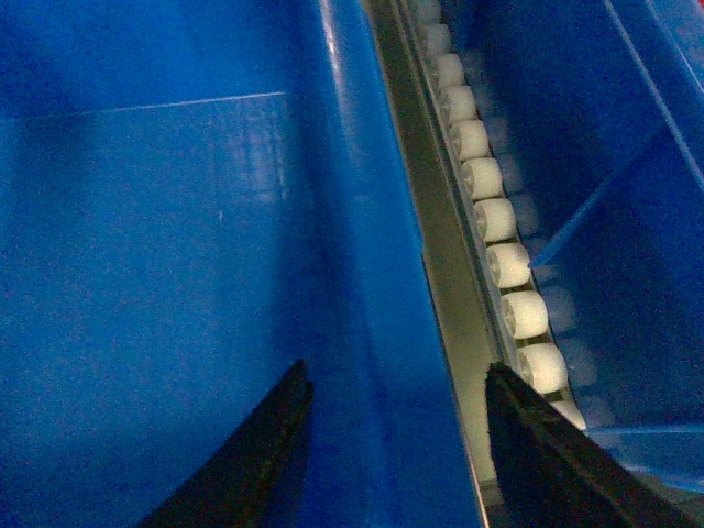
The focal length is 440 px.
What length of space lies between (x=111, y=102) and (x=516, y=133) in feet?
0.909

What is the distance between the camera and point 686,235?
15.6 centimetres

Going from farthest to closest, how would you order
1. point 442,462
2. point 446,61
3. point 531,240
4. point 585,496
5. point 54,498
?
point 446,61 → point 531,240 → point 54,498 → point 442,462 → point 585,496

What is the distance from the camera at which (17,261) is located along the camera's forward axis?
268 millimetres

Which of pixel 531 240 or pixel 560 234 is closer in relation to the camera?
pixel 560 234

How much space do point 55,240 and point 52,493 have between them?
0.146 m

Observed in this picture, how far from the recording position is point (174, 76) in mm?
288

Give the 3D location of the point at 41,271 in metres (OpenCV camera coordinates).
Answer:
(-0.193, -0.001, 0.266)

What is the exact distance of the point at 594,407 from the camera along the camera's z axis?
250 mm

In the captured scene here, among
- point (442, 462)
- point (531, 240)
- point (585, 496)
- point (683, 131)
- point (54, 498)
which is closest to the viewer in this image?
point (585, 496)

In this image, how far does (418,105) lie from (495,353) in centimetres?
22.2

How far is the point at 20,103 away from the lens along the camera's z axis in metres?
0.288

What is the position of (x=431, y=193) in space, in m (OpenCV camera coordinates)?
(0.055, -0.061, 0.337)

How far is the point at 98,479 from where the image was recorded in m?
0.222

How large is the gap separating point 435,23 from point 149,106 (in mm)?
268

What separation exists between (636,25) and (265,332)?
0.710ft

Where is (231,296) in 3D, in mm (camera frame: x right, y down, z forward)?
(-75, 14, 259)

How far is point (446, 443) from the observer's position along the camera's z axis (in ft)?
0.287

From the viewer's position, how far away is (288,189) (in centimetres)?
28.8

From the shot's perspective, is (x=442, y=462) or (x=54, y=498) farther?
(x=54, y=498)

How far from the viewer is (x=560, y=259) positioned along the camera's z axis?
0.261 m

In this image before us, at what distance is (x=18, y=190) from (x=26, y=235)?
3.4 cm

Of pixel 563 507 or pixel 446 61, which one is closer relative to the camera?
pixel 563 507
